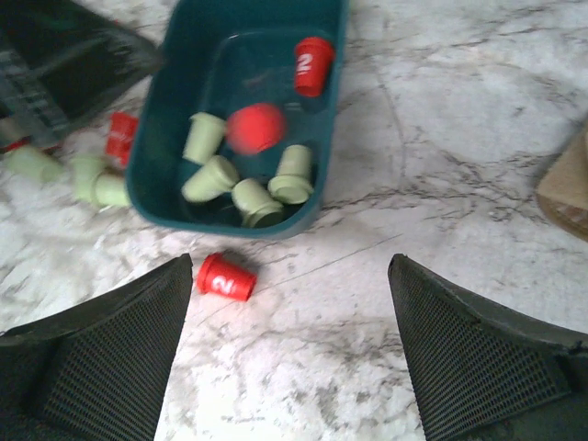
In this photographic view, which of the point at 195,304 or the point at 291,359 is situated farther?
the point at 195,304

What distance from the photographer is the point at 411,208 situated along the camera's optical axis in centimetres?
29.8

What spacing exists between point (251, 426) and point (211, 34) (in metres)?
0.367

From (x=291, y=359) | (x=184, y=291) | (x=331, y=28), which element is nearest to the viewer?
(x=184, y=291)

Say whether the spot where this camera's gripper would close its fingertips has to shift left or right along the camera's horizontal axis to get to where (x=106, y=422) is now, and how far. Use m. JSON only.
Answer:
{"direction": "left", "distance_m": 0.038}

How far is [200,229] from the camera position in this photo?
0.847 ft

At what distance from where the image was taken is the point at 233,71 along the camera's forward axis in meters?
0.372

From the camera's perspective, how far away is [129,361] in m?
0.092

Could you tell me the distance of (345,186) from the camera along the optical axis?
31.5 centimetres

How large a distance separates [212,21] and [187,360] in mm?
324

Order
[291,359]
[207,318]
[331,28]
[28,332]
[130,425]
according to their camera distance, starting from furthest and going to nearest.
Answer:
1. [331,28]
2. [207,318]
3. [291,359]
4. [130,425]
5. [28,332]

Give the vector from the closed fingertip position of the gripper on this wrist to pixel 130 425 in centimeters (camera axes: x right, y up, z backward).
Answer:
(-3.8, -3.6, 5.5)

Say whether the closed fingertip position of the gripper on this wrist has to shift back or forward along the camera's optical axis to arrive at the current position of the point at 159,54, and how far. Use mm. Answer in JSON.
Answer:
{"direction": "forward", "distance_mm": 45}

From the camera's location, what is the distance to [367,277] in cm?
29.0

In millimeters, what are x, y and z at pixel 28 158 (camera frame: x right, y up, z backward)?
(-277, 66, -368)

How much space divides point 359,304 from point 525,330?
0.707 feet

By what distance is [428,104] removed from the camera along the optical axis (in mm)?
320

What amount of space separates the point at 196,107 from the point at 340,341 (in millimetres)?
261

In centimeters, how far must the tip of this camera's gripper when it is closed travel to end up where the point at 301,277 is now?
15.5

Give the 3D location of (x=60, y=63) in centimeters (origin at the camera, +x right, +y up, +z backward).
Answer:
(-10.1, 6.8, -15.3)

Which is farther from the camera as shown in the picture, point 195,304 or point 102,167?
point 102,167

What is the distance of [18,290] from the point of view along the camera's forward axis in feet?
1.177

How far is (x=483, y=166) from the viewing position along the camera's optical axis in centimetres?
29.4

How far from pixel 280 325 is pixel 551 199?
23.0 centimetres

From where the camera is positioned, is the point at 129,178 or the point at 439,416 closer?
the point at 439,416

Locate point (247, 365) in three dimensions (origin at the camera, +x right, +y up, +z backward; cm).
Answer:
(-3.9, -11.5, -29.1)

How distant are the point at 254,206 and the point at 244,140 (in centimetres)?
5.3
